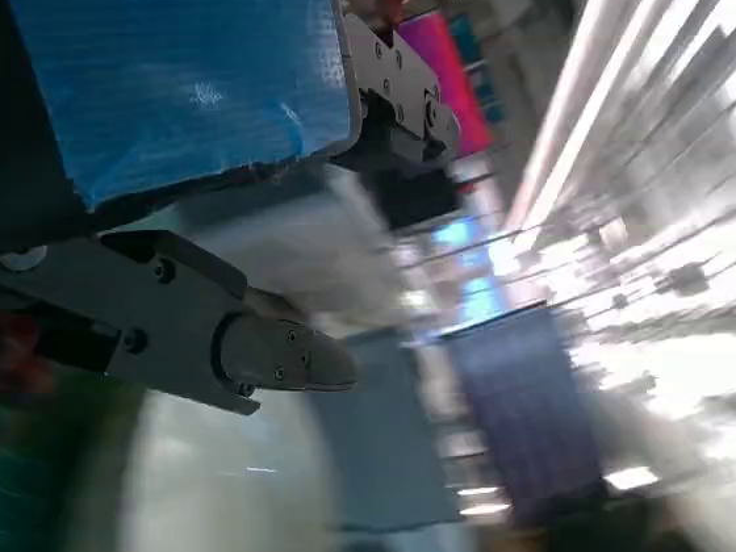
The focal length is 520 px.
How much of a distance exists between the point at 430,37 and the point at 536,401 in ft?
4.82

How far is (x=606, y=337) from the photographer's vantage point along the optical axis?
16.594 ft

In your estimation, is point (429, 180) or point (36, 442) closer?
point (36, 442)

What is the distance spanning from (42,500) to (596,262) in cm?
546.1

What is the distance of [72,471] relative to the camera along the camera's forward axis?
0.25 meters

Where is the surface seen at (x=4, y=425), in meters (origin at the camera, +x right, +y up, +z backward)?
(-0.153, -0.063, -0.215)

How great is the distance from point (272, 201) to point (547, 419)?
1.12 m

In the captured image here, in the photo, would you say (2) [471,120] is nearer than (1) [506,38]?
Yes

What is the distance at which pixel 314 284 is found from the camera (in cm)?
265.4

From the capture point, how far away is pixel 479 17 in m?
5.17

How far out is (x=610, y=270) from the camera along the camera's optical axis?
5.08 metres

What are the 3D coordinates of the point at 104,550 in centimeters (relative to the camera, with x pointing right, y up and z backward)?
(-10.6, -11.0, -20.5)

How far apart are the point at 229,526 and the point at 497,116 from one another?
5.36 meters

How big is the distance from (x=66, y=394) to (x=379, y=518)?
989 millimetres

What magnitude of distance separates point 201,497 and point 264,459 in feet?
0.26

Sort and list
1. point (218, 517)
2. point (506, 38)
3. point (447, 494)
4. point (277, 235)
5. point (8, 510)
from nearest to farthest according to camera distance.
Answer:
point (8, 510) → point (218, 517) → point (447, 494) → point (277, 235) → point (506, 38)

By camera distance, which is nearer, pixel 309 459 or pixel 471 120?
pixel 309 459

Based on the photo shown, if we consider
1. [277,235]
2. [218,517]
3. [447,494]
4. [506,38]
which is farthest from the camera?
[506,38]

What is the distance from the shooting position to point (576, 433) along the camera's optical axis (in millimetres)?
1388

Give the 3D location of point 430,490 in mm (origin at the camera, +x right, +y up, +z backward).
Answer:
(132, -456, -1097)

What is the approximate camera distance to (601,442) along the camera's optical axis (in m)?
1.38

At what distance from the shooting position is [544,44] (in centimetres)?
507.6

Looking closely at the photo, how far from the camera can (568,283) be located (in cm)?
515.1
